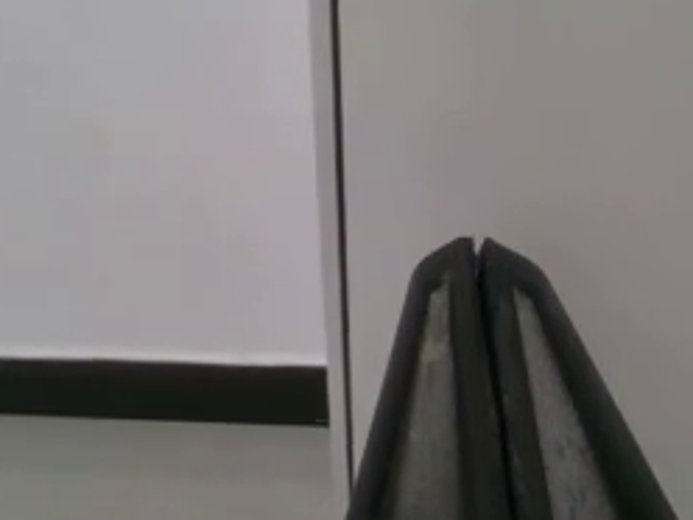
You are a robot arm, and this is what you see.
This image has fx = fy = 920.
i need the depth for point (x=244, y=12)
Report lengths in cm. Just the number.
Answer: 73.8
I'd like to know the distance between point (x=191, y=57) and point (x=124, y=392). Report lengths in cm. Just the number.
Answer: 37.0
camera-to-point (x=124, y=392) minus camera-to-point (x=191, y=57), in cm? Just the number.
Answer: 18.8
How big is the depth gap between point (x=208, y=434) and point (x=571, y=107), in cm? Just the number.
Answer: 50.7
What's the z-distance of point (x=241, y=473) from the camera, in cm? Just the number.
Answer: 90.8
